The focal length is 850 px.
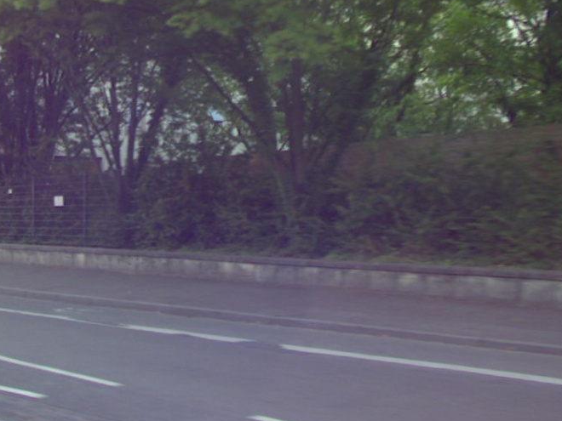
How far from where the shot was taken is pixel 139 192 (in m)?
22.3

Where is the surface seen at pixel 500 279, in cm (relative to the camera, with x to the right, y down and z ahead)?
(322, 102, 1431)

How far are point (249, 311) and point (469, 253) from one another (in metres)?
4.06

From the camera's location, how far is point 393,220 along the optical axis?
55.0 ft

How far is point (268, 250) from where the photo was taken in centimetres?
1829

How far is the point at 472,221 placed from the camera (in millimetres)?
16240

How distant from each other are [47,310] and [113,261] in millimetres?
4985

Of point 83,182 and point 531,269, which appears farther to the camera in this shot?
point 83,182

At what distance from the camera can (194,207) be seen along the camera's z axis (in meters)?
19.7

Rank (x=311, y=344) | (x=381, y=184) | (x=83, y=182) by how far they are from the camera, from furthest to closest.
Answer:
(x=83, y=182) → (x=381, y=184) → (x=311, y=344)

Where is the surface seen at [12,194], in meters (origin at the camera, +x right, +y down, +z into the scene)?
(-7.90, -0.46, 24.35)

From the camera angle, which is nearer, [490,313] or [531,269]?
[490,313]

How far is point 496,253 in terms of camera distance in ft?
51.7

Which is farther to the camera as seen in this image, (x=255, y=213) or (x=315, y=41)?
(x=255, y=213)

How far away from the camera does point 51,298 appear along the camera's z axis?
16192 millimetres

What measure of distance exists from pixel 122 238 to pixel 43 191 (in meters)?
5.47

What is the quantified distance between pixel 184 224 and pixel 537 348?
403 inches

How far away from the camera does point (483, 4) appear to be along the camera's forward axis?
93.9ft

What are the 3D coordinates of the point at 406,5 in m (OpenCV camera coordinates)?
(2.49, -4.16, 18.84)

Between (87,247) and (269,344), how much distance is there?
1162 centimetres

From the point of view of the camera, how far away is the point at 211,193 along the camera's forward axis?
20299 millimetres

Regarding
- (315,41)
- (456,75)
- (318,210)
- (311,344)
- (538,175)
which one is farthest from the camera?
(456,75)

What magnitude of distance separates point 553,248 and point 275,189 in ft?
19.0
